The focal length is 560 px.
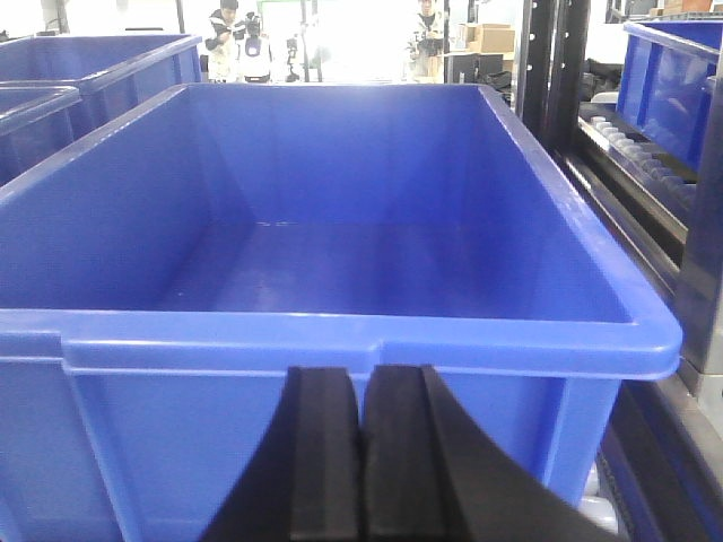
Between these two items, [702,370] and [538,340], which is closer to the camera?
[538,340]

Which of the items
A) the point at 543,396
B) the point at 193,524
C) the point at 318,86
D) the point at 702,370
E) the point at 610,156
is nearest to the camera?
the point at 543,396

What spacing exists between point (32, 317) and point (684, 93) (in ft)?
2.90

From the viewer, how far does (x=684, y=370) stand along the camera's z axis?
40.2 cm

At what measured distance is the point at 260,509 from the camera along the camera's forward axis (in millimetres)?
72

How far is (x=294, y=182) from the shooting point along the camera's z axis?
675 mm

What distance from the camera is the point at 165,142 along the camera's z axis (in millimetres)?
563

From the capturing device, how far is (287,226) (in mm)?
683

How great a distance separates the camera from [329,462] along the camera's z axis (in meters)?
0.08

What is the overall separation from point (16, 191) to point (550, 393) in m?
0.33

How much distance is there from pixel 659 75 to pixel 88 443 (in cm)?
94.9

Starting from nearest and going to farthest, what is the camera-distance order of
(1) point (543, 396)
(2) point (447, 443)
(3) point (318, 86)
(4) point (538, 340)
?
(2) point (447, 443)
(4) point (538, 340)
(1) point (543, 396)
(3) point (318, 86)

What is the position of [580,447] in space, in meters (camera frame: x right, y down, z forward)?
(0.098, 0.087, 0.251)

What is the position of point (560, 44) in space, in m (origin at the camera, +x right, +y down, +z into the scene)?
(0.328, -0.342, 0.924)

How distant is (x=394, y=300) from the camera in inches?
20.91

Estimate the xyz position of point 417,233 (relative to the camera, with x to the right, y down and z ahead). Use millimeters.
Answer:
(67, -23, 662)

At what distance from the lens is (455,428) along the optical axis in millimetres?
89

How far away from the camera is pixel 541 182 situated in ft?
1.18

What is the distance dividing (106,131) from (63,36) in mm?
730

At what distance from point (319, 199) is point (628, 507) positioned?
1.465 feet

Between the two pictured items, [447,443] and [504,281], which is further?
[504,281]

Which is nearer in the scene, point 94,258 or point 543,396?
point 543,396

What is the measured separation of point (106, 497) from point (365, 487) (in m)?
0.26
